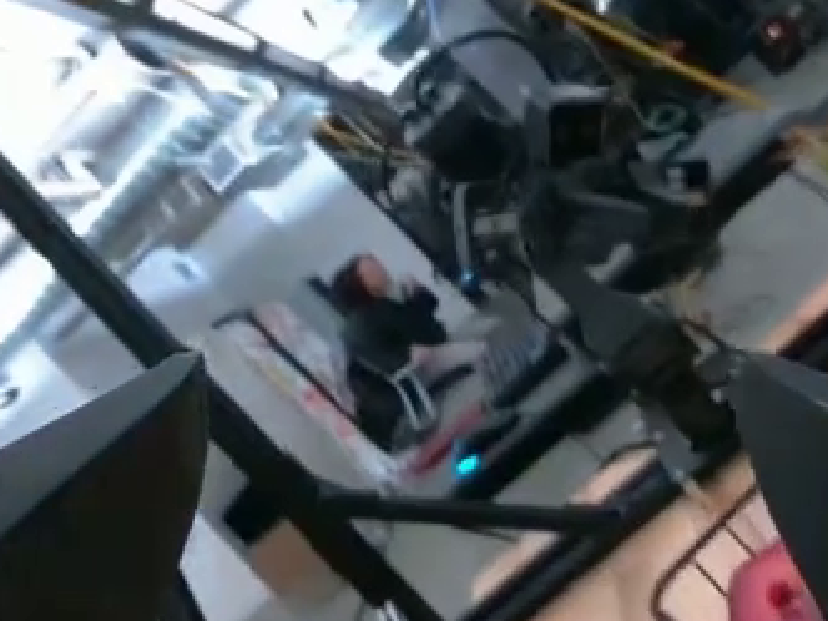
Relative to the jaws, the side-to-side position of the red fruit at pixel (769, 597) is 15 cm right.
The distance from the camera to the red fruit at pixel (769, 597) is 37 cm.
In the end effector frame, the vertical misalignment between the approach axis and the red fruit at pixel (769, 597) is 23 cm down.
